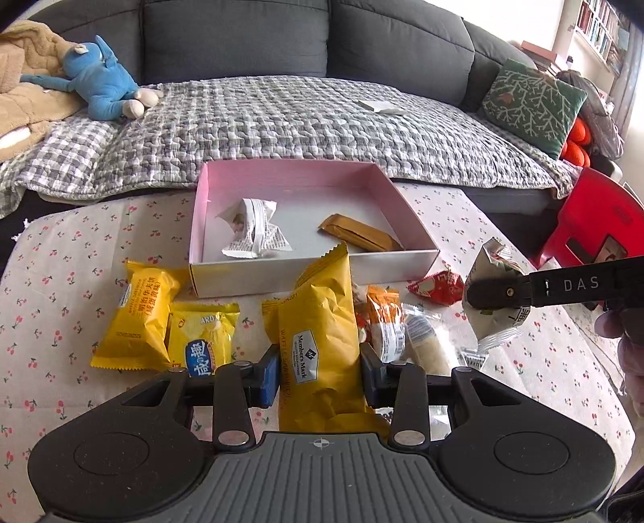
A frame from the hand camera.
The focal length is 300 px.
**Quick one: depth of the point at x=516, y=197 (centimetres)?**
Somewhere near 64.3 centimetres.

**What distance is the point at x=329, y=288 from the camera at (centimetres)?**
Approximately 14.4 centimetres.

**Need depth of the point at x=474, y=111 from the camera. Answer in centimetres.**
Roughly 97.0 centimetres.

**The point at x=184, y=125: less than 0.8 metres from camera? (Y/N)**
Y

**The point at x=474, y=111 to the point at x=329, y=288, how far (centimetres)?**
About 123.4 centimetres apart.

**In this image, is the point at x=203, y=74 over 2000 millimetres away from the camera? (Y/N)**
N

